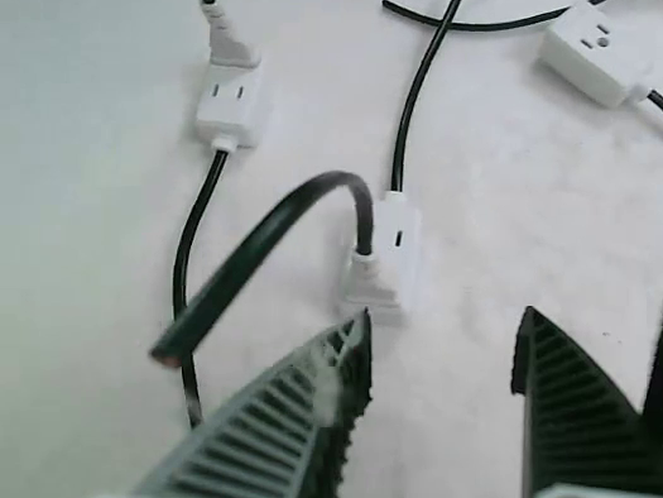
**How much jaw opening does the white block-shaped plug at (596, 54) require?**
~3.5 centimeters

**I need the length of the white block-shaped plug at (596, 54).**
~5.6 centimeters

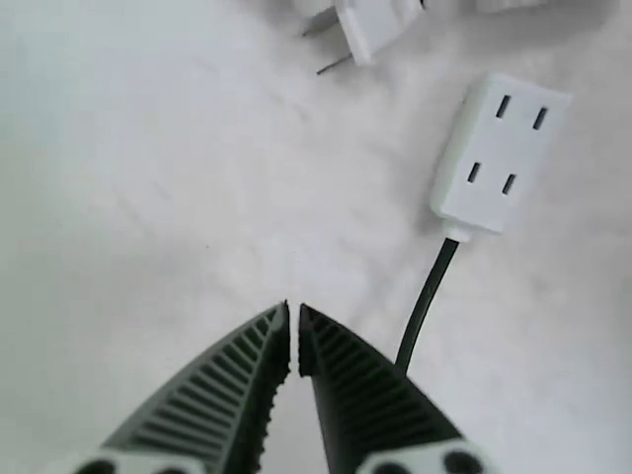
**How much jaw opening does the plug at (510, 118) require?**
~3.3 centimeters

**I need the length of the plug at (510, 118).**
~6.1 centimeters

